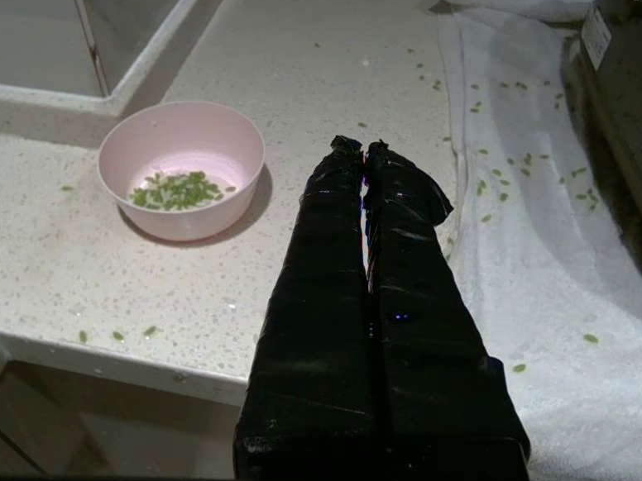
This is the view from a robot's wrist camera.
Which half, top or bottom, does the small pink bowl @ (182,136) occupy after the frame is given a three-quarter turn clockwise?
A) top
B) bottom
B)
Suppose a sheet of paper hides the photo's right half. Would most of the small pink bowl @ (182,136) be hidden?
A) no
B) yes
A)
